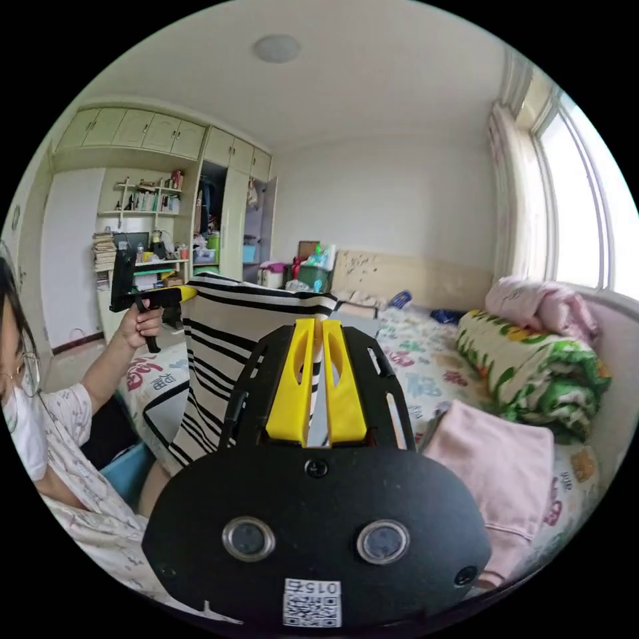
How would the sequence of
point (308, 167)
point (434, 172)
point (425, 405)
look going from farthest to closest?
point (308, 167), point (434, 172), point (425, 405)

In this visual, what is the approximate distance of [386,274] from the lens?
10.546ft

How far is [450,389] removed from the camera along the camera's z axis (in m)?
0.952

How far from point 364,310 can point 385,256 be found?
4.257ft

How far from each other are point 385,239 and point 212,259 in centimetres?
340.0

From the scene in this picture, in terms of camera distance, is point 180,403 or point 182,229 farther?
point 182,229

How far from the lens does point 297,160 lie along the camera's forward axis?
3338mm

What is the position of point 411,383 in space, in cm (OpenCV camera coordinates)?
(54.8, 34.8, 102.0)

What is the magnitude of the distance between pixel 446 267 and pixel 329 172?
9.890 feet

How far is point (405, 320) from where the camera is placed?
2378 millimetres

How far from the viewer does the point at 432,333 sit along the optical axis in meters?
1.961

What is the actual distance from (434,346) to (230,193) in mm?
4399

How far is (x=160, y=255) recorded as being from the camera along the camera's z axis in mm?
2518

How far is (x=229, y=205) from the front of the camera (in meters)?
3.162

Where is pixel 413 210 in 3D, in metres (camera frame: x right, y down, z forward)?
(1.673, -2.062, 2.757)

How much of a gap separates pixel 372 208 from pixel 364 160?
1.108 m

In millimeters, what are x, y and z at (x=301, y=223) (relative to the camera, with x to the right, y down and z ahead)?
(-407, -2188, 3722)

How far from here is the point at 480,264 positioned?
8.065 feet

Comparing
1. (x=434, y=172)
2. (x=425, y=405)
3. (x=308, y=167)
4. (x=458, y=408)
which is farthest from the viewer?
(x=308, y=167)

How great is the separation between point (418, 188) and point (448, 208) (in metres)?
0.652

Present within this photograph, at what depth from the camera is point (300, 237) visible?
380.6 cm

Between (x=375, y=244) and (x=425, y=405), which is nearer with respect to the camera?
(x=425, y=405)

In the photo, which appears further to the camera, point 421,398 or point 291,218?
point 291,218
